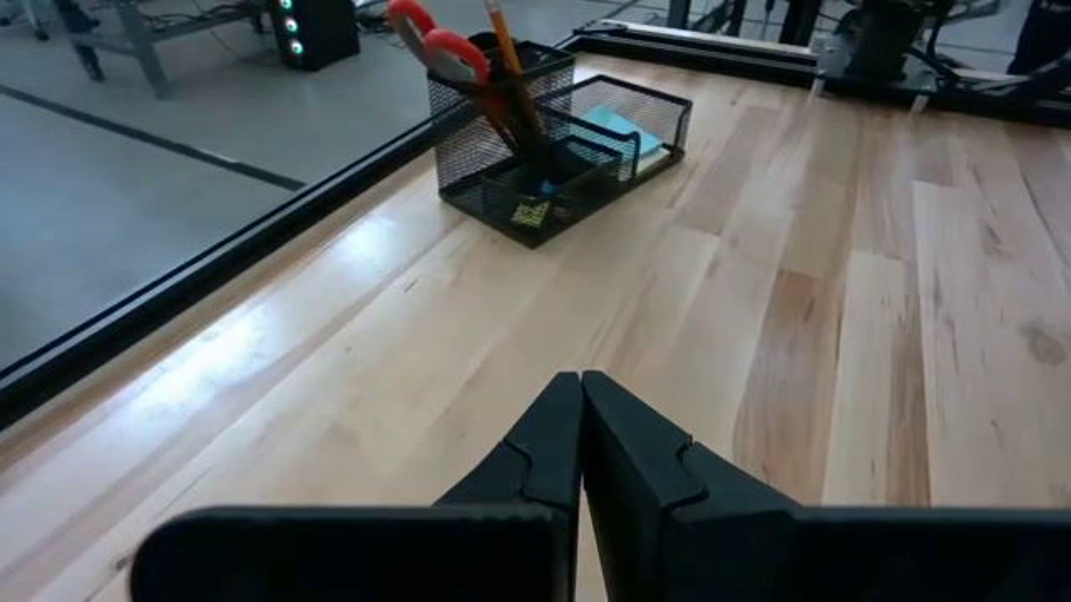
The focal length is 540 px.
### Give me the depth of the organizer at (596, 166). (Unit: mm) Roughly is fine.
419

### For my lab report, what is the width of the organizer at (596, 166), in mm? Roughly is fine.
176

